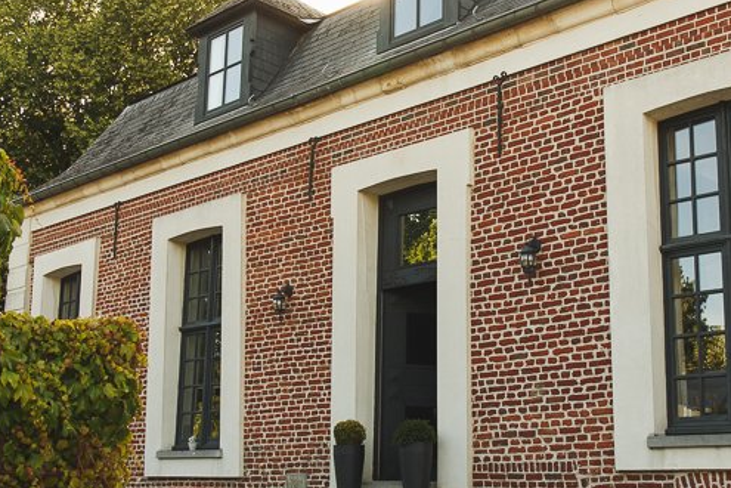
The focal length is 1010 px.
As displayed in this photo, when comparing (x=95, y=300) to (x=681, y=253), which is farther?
(x=95, y=300)

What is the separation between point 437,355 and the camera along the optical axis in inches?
366

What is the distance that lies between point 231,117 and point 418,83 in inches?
114

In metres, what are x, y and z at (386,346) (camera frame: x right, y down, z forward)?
(0.22, 1.06, 10.35)

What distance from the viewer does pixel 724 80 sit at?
7817 mm

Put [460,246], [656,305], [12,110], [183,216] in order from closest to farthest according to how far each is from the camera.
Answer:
[656,305], [460,246], [183,216], [12,110]

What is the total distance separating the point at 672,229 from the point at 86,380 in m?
5.54

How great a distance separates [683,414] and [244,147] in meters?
6.25

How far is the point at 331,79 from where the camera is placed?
430 inches

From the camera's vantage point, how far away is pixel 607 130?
8.48 metres

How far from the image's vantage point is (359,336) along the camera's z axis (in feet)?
33.3

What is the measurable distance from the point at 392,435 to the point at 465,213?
7.87 feet

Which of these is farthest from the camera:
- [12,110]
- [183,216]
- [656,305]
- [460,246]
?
[12,110]

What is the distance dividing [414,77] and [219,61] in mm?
4090

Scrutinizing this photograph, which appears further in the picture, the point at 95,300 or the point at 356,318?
the point at 95,300

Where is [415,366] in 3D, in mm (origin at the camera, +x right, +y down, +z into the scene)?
(530, 1283, 10512)

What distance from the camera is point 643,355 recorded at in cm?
785

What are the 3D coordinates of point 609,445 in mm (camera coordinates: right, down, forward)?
(1965, 1624, 7962)

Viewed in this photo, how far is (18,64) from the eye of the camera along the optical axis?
22.2 meters

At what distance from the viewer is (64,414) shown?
3.88 meters

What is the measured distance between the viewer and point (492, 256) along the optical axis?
9152 millimetres

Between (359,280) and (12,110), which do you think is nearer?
(359,280)

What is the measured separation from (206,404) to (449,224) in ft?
13.7
